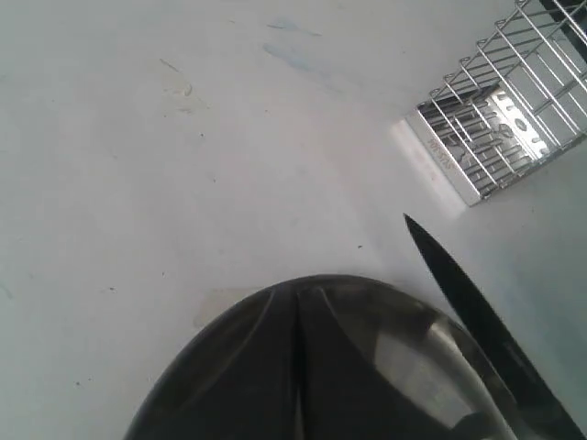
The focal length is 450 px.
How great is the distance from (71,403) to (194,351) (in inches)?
2.22

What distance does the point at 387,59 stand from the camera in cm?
44.4

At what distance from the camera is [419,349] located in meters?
0.275

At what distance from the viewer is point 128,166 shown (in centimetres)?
27.2

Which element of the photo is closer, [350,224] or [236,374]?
[236,374]

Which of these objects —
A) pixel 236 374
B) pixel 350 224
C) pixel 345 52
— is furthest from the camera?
pixel 345 52

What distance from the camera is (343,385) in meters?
0.073

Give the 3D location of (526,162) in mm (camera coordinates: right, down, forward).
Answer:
(236, -37, 459)

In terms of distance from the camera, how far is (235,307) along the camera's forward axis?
24.6 centimetres

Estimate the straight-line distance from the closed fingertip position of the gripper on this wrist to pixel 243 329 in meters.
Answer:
0.125

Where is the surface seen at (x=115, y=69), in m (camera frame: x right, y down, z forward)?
(-0.119, -0.088, 0.306)

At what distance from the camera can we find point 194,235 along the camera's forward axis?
0.267 m

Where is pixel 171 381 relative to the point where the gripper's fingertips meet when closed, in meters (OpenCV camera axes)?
(-0.059, 0.053, 0.093)

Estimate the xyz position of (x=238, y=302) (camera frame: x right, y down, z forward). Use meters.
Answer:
(-0.031, 0.057, 0.253)

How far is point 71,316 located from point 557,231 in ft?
1.342

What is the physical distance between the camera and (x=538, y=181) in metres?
0.456

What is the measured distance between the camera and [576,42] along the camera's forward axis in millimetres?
694

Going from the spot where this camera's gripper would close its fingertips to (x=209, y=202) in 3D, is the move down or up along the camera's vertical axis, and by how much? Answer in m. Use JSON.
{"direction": "up", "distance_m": 0.030}

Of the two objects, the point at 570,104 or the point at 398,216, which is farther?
the point at 570,104

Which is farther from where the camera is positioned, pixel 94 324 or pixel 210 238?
pixel 210 238

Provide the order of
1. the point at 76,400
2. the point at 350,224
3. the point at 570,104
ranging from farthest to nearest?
the point at 570,104
the point at 350,224
the point at 76,400

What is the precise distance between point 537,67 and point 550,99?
194 mm

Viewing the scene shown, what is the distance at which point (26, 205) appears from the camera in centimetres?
23.6

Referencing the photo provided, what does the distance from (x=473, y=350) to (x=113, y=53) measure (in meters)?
0.305

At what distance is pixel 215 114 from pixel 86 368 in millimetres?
183

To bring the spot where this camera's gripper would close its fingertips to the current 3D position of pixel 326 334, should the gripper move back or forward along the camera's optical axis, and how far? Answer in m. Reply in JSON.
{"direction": "back", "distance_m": 0.030}

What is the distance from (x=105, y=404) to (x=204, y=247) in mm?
94
